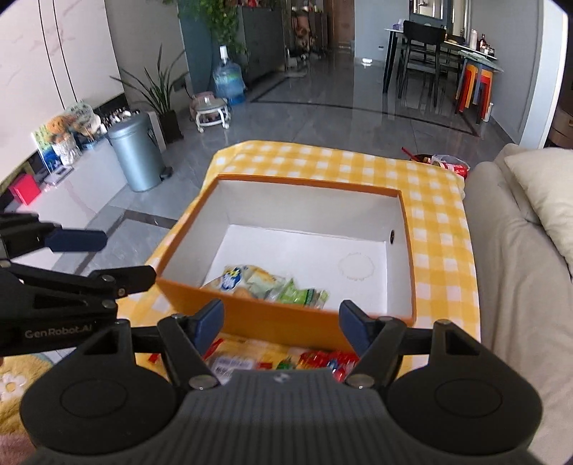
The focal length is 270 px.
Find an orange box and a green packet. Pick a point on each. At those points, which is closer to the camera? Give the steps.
Orange box: at (339, 238), depth: about 46.1 cm
Green packet: at (309, 297), depth: about 34.2 cm
Comparison: 34.2 < 46.1
Answer: green packet
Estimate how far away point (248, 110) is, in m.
2.091
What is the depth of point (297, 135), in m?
1.683
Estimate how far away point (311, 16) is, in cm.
369.6
